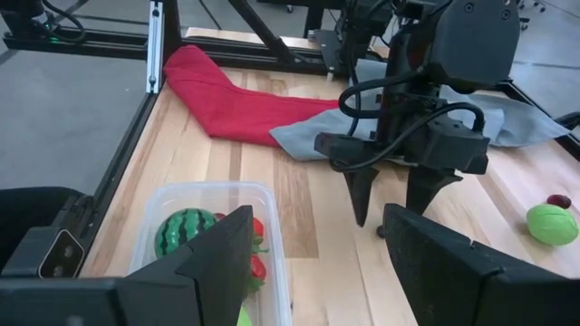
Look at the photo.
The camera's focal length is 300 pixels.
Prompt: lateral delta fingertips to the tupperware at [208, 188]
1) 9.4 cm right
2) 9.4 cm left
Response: 2)

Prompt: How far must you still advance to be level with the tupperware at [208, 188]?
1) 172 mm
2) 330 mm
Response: 1)

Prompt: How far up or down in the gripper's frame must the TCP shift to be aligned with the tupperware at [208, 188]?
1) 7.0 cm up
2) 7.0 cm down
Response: 2)

